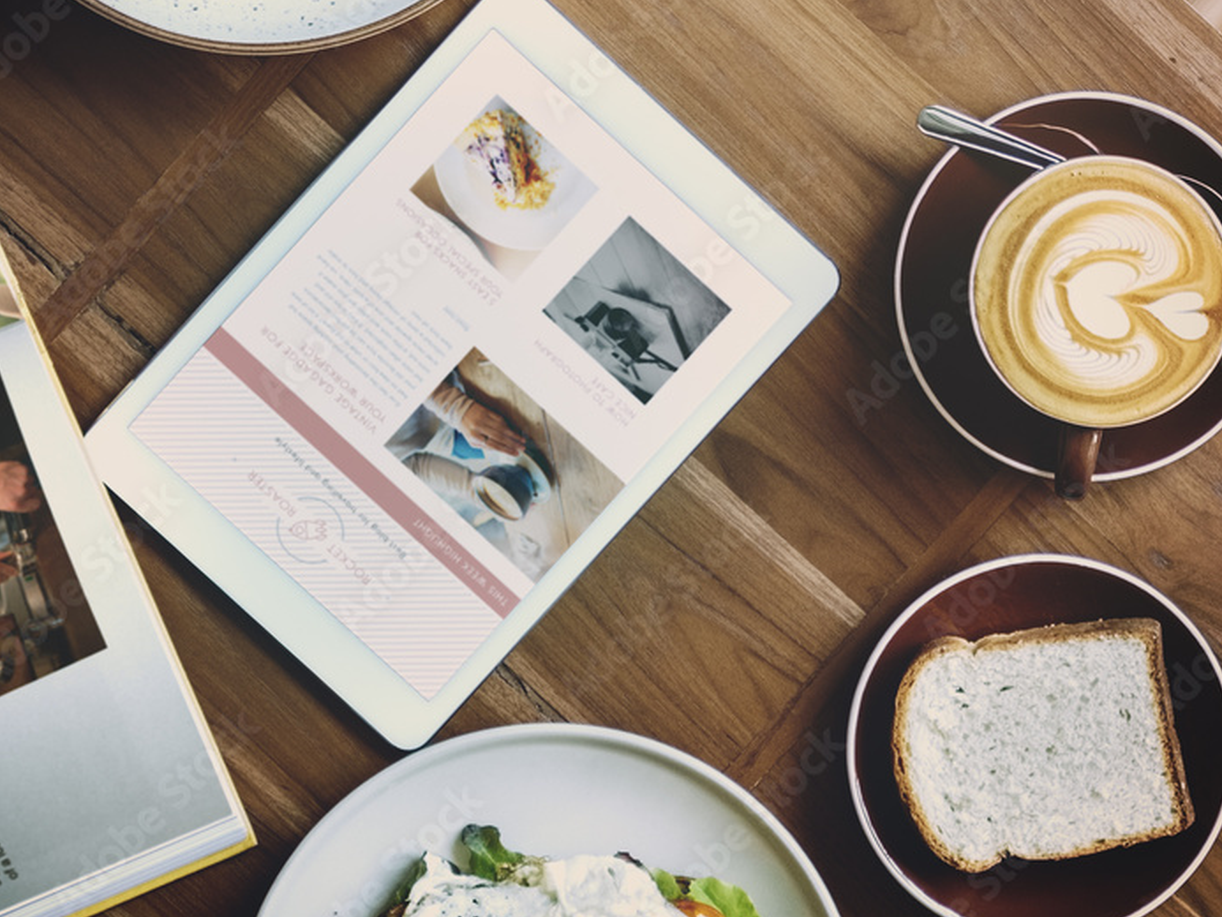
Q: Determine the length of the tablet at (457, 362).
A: roughly 25.3 cm
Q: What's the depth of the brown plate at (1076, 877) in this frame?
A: roughly 48.5 cm
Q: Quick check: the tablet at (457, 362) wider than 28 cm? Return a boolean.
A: false
